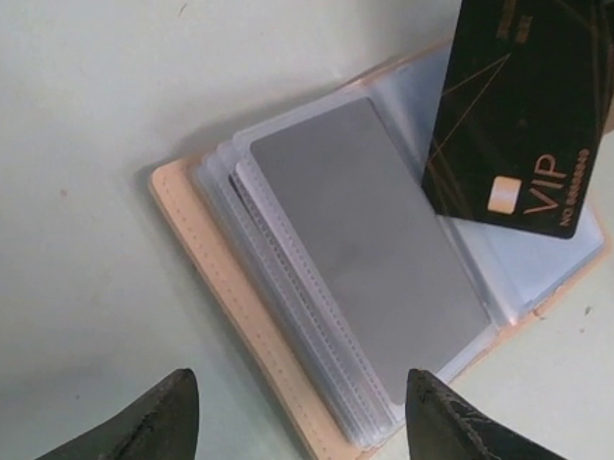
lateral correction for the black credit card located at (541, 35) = right
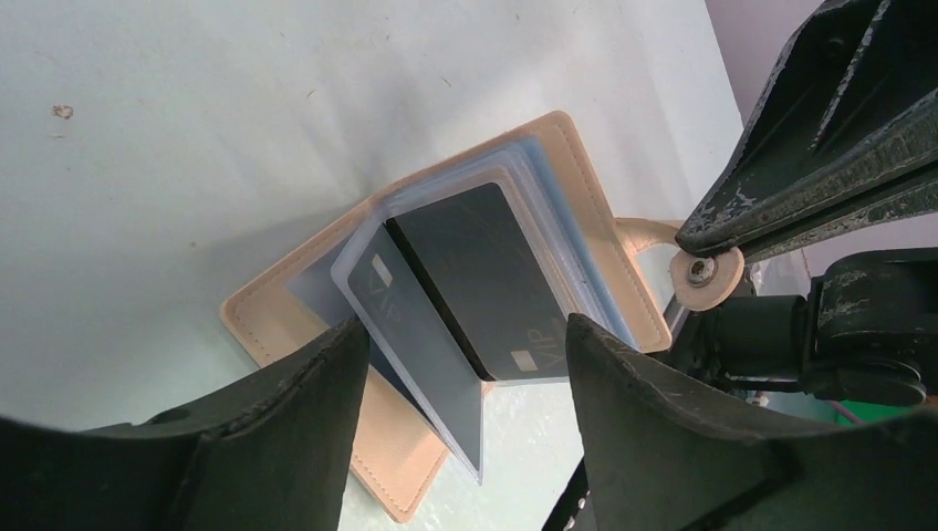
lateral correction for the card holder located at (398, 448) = left
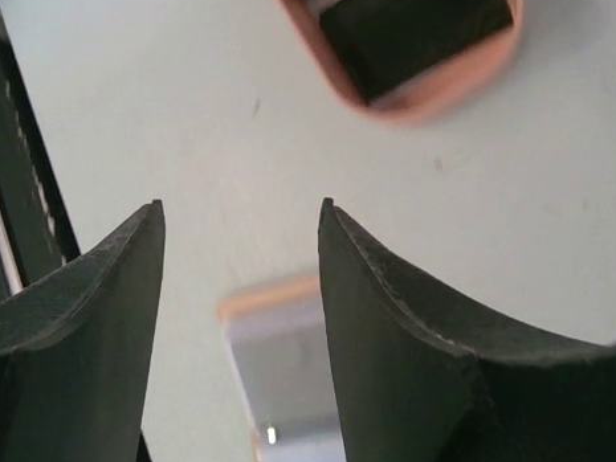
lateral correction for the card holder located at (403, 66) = right
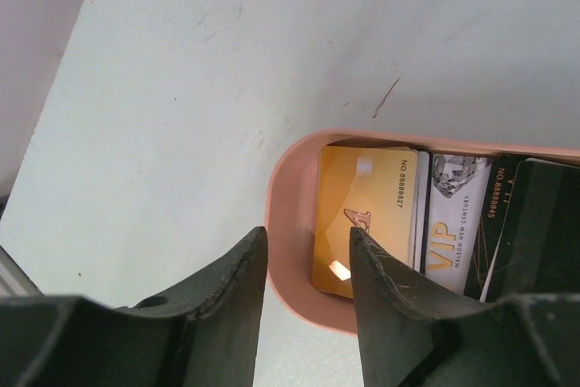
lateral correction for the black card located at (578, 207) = right
